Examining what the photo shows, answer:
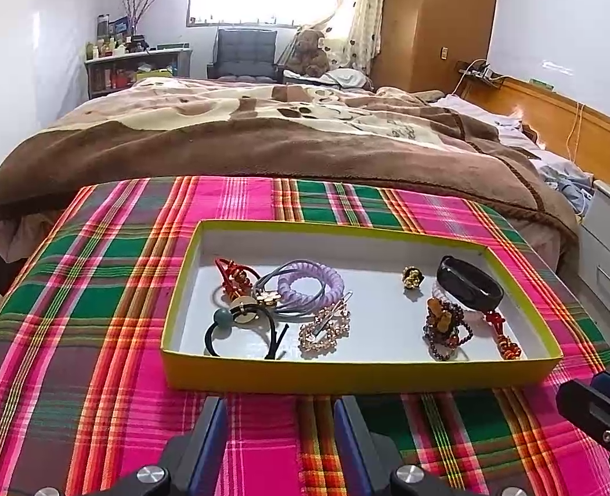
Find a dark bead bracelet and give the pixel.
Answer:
(447, 329)

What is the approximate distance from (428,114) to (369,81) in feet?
4.82

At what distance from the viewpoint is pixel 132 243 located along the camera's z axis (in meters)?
0.31

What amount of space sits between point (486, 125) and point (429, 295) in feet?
4.60

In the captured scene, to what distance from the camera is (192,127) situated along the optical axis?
0.79m

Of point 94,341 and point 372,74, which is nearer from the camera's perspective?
point 94,341

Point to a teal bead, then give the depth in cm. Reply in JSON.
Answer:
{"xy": [223, 317], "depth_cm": 23.0}

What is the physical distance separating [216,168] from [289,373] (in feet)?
2.02

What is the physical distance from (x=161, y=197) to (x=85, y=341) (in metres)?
0.23

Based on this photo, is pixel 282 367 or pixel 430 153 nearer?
pixel 282 367

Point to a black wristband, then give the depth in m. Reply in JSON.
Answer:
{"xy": [470, 283], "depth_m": 0.294}

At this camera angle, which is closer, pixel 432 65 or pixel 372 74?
pixel 432 65

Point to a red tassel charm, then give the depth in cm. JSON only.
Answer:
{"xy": [505, 341], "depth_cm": 24.9}

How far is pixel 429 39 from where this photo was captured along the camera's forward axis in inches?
76.90

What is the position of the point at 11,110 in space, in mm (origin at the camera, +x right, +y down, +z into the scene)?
(-1445, -801, 1262)

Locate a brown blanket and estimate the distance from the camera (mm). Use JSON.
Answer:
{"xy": [276, 140], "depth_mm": 830}

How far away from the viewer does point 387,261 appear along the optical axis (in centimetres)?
32.4

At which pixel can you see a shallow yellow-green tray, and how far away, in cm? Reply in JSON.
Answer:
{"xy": [357, 370], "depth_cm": 18.6}

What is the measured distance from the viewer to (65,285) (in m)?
0.25

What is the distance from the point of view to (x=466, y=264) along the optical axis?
12.07 inches

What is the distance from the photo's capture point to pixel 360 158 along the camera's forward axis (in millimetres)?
827

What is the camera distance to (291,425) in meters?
0.18

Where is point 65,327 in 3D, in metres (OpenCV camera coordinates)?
(-0.174, 0.051, 0.213)
